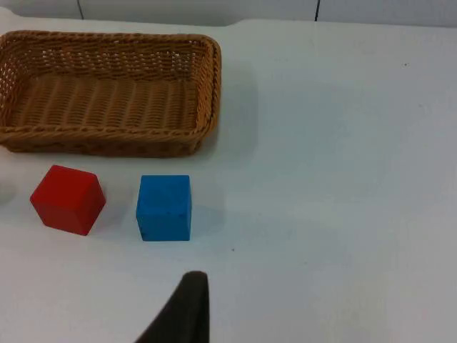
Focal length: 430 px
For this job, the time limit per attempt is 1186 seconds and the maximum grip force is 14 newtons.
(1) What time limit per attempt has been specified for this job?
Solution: 1186 seconds.
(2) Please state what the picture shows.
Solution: The picture shows a red cube and a blue cube in front of an empty brown woven basket on a white surface.
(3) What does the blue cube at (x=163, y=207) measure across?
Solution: About 2.1 inches.
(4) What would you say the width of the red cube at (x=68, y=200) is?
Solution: 2.8 inches, roughly.
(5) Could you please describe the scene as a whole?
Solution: An empty brown woven basket rests on a plain white surface at the upper left, with a red cube and a blue cube in front of it. The right side of the surface is clear. A dark shape, possibly part of the gripper or its shadow, extends into view from the bottom edge.
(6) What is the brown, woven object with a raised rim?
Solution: It is an empty rectangular basket.
